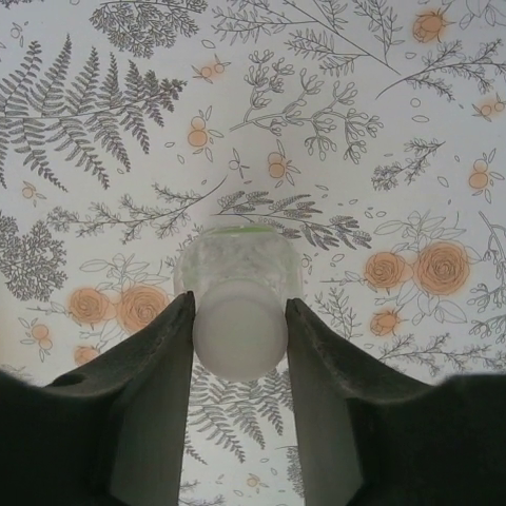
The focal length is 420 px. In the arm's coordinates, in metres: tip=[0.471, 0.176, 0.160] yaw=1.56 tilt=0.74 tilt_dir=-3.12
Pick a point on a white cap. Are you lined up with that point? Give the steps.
White cap: at (239, 332)
Spot straight below the gripper: (240, 304)
Error right in the image ≈ 0.000 m
Error up in the image ≈ -0.006 m
Image right, in the arm's axes = (cos(yaw), sin(yaw)) = (cos(1.56), sin(1.56)) = (0.011, 1.000)
Image up, in the arm's axes = (-sin(yaw), cos(yaw)) = (-1.000, 0.011)
Move = error right × image right + error up × image up = 0.000 × (0.011, 1.000) + (-0.006) × (-1.000, 0.011) = (0.006, 0.000) m
Target = tip + move = (0.471, 0.176) + (0.006, 0.000) = (0.477, 0.176) m
Distance to move = √(0.006² + 0.000²) = 0.006 m
Lined up (within 0.02 m)? 0.006 < 0.02, so yes
